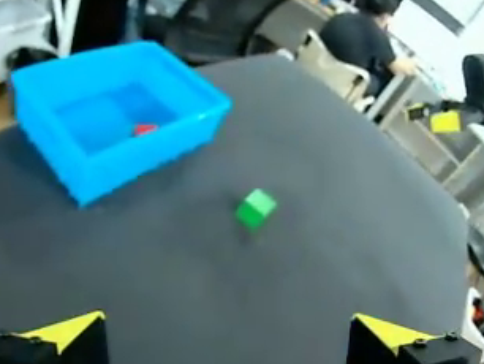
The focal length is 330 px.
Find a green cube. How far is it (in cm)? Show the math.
Location: (257, 208)
Endpoints: (242, 223), (269, 195)
Span in pixels = √((269 − 242)² + (223 − 195)²) = 39 px
Real span ≈ 4.7 cm
Distance from the camera = focal length × real span / span in pixels = 330 × 4.7 / 39 = 39.8 cm
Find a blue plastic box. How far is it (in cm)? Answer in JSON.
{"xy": [84, 102], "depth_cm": 41.3}
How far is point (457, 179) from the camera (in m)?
2.42
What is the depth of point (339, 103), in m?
0.81
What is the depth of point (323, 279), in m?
0.39
